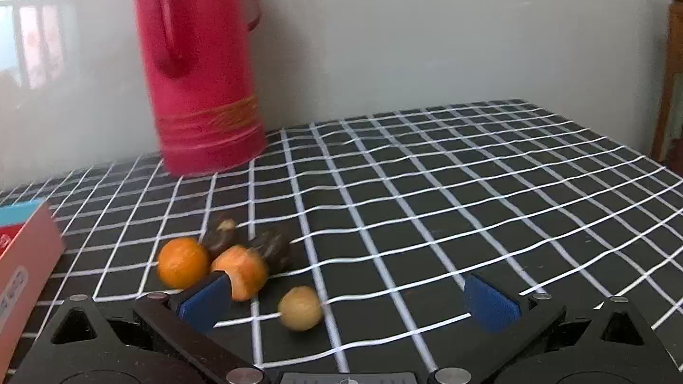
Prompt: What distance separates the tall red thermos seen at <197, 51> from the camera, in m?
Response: Approximately 0.339 m.

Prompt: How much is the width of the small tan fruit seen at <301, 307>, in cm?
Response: 2.4 cm

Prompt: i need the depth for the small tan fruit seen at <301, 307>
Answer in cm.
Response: Maybe 18.7 cm.

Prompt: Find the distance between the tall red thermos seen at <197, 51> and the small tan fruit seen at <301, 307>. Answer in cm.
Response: About 29.6 cm apart.

